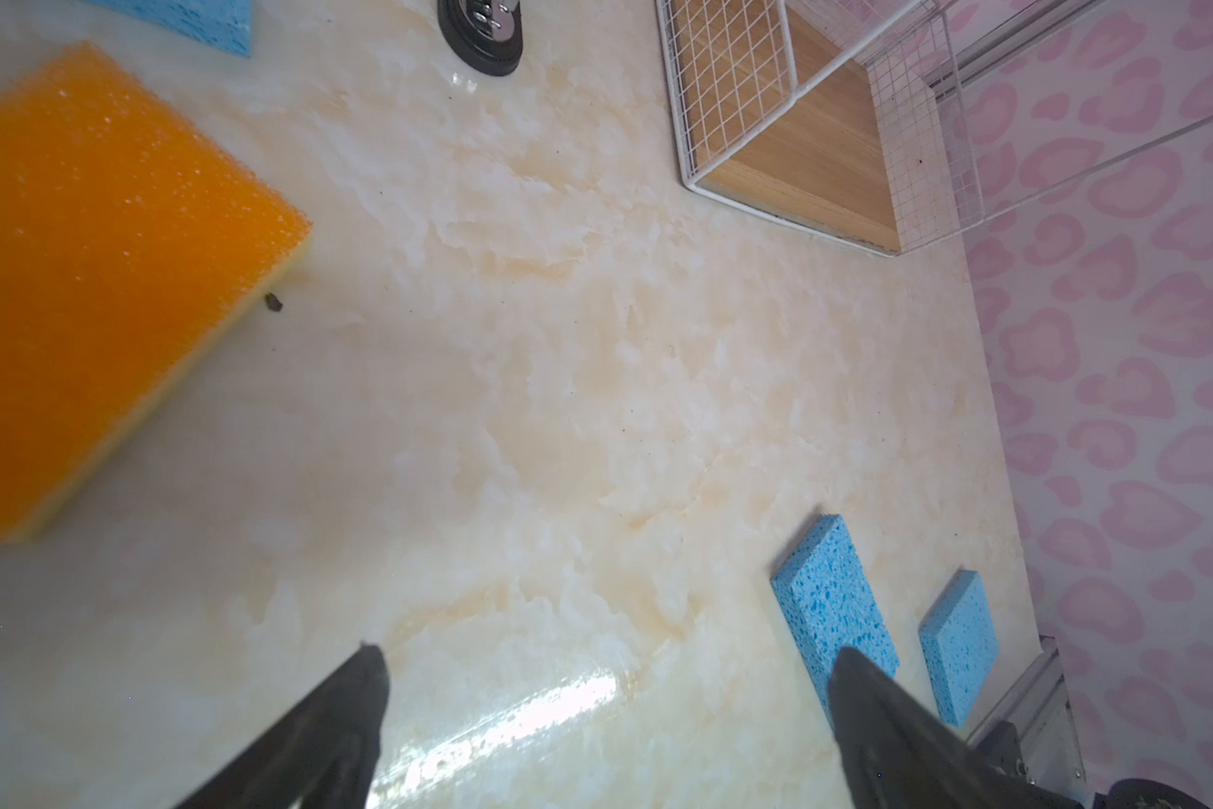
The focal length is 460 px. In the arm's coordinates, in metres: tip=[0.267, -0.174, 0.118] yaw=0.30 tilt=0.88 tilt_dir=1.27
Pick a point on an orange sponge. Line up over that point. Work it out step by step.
Orange sponge: pixel (126, 237)
Going straight down, the gripper lands at: (440, 604)
Gap right in the picture ≈ -0.103 m
Gap up in the picture ≈ 0.105 m
Picture right, in the arm's axes = (cos(yaw), sin(yaw)) = (cos(0.30), sin(0.30)) = (0.955, 0.296)
Picture up, in the arm's axes = (-sin(yaw), cos(yaw)) = (-0.296, 0.955)
Move = gap right * picture right + gap up * picture up = -0.103 * (0.955, 0.296) + 0.105 * (-0.296, 0.955) = (-0.129, 0.070) m
Goal = tip + move = (0.267, -0.174) + (-0.129, 0.070) = (0.138, -0.104) m
Distance to move = sqrt((-0.129)^2 + 0.070^2) = 0.147 m
Lined up before moving (within 0.02 m)? 0.147 >= 0.02, so no
